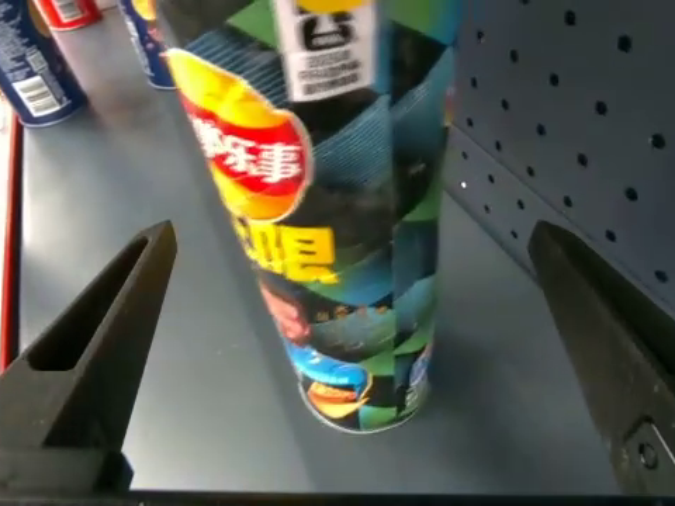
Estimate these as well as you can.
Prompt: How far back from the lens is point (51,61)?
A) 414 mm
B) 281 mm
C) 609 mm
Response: A

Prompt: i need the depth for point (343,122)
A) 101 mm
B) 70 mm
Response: A

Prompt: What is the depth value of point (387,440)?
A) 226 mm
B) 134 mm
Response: A

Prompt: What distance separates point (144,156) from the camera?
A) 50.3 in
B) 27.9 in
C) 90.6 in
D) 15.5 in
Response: D

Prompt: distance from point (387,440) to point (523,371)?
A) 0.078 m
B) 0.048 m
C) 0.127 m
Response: A

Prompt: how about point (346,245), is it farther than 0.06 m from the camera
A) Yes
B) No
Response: A

